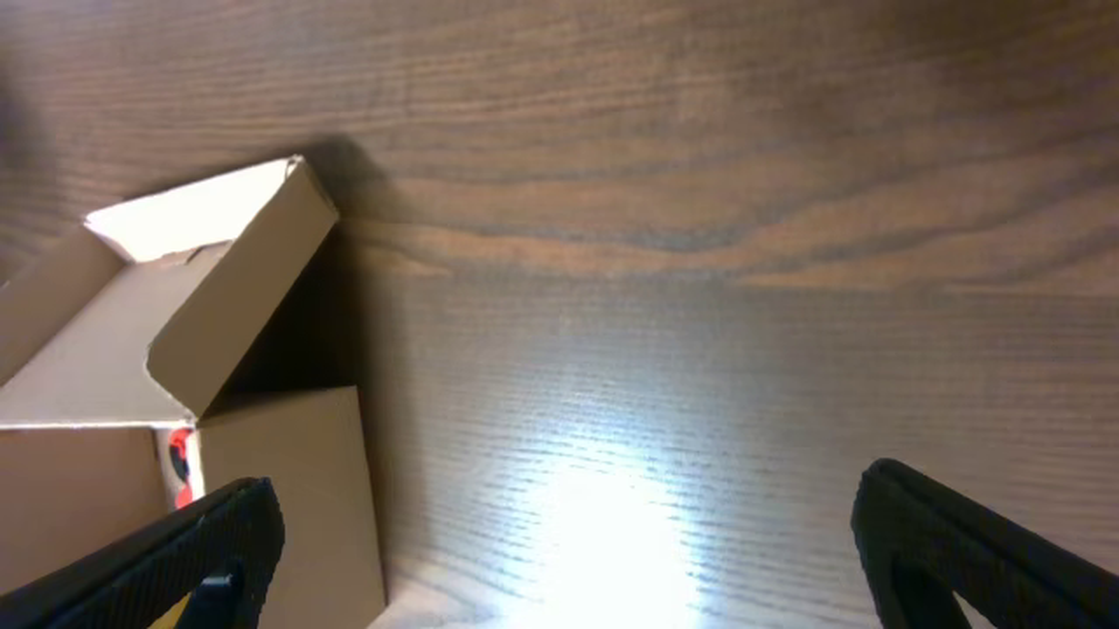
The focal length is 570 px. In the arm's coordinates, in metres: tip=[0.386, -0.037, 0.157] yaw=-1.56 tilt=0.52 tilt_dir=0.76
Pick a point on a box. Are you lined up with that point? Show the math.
Box: at (137, 311)
Where the gripper would land: (696, 372)
Gap right in the picture ≈ -0.309 m
Gap up in the picture ≈ 0.022 m
Picture right, in the arm's axes = (cos(yaw), sin(yaw)) = (cos(-1.56), sin(-1.56)) = (0.011, -1.000)
Picture up, in the arm's axes = (-sin(yaw), cos(yaw)) = (1.000, 0.011)
Move = gap right · picture right + gap up · picture up = -0.309 · (0.011, -1.000) + 0.022 · (1.000, 0.011) = (0.019, 0.309) m
Target = tip + move = (0.386, -0.037) + (0.019, 0.309) = (0.405, 0.272) m
Length of the move = √(0.019² + 0.309²) = 0.310 m
Lined up (within 0.02 m)? 0.310 ≥ 0.02, so no
